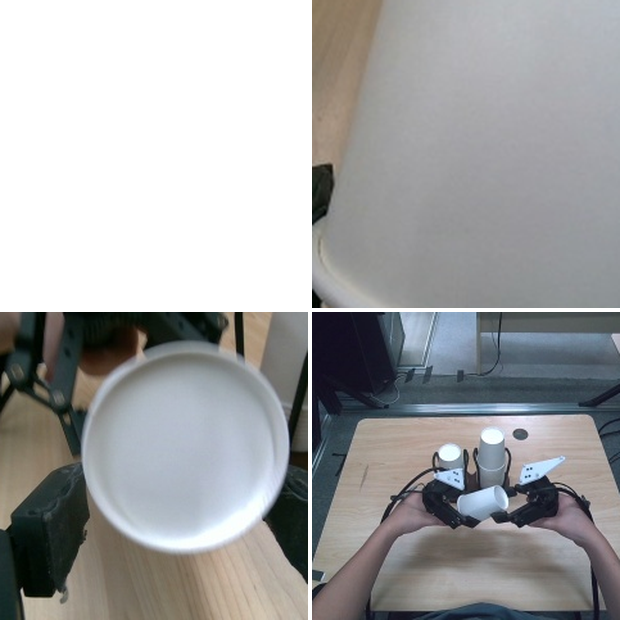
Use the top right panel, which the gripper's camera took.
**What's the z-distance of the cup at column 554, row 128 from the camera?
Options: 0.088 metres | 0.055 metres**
0.055 metres

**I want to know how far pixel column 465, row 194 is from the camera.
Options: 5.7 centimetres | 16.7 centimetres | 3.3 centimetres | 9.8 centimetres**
5.7 centimetres

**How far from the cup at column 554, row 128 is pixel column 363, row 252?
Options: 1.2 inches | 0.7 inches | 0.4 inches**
1.2 inches

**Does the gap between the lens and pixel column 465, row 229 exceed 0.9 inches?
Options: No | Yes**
Yes

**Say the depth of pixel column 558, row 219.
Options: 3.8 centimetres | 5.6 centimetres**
5.6 centimetres

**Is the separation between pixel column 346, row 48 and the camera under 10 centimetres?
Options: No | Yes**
No

